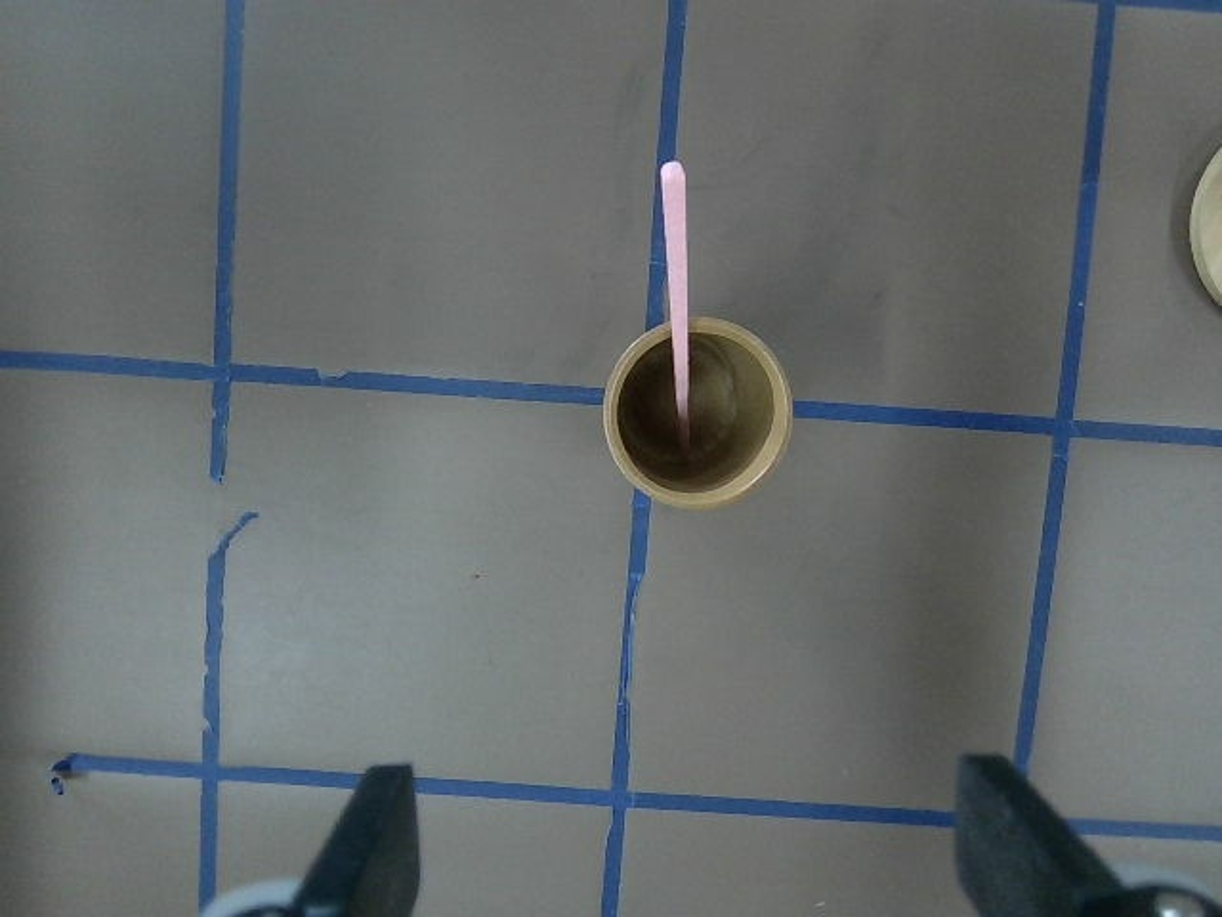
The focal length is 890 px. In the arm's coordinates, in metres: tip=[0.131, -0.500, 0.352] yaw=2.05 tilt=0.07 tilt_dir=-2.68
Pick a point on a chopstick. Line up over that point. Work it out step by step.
Chopstick: at (678, 287)
Spot straight below the gripper: (637, 536)
Error right in the picture ≈ 0.014 m
Error up in the picture ≈ 0.117 m
Picture right, in the arm's axes = (cos(yaw), sin(yaw)) = (cos(2.05), sin(2.05)) = (-0.461, 0.887)
Picture up, in the arm's axes = (-sin(yaw), cos(yaw)) = (-0.887, -0.461)
Move = error right × picture right + error up × picture up = 0.014 × (-0.461, 0.887) + 0.117 × (-0.887, -0.461) = (-0.110, -0.042) m
Goal = tip + move = (0.131, -0.500) + (-0.110, -0.042) = (0.021, -0.542) m
Distance to move = √((-0.110)² + (-0.042)²) = 0.118 m
Already lined up (within 0.02 m)? 0.118 ≥ 0.02, so no
